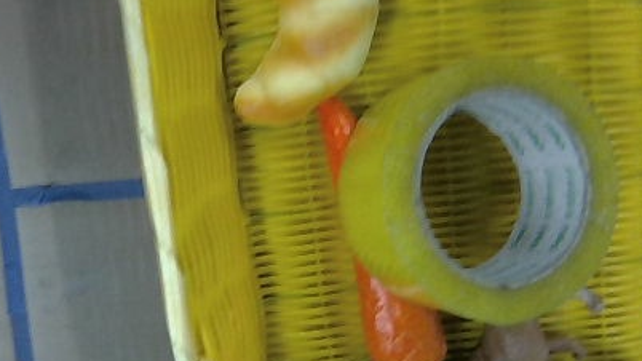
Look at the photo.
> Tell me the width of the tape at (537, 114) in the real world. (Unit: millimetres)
About 115 mm.
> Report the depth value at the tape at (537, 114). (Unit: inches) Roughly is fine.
I'd estimate 12 in.
